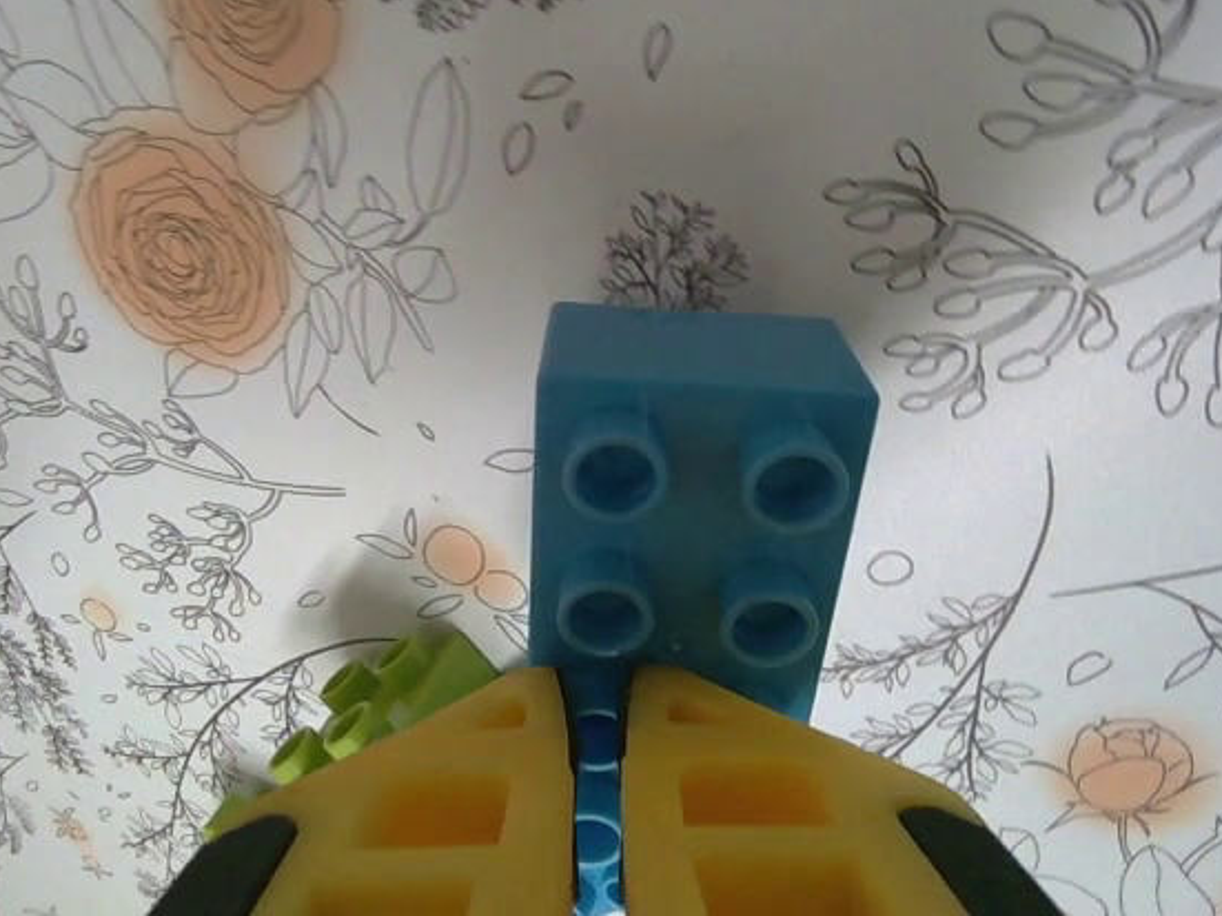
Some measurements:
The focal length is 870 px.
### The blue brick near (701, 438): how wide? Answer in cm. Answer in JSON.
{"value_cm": 3.1}

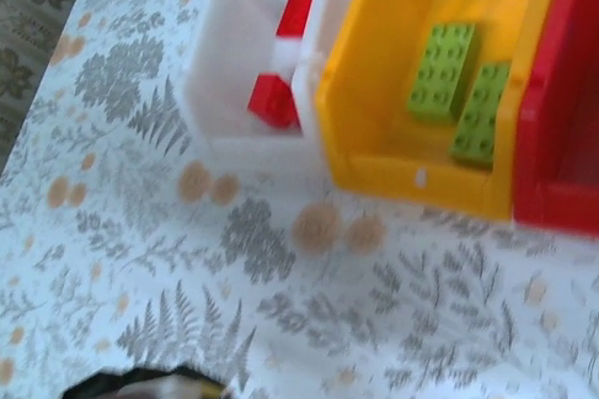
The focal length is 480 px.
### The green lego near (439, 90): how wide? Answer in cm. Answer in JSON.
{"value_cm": 3.3}

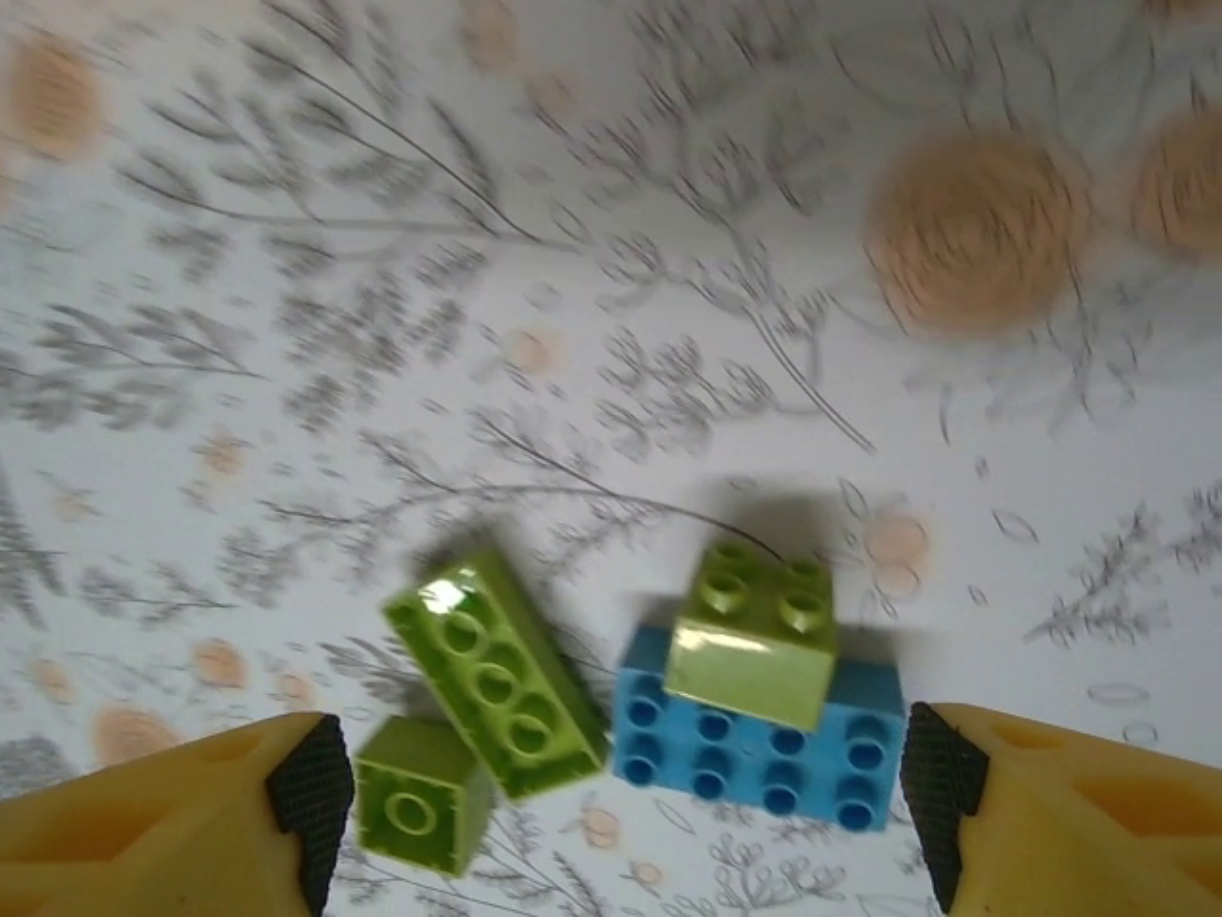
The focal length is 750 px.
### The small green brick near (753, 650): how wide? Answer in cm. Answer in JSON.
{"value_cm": 3.1}

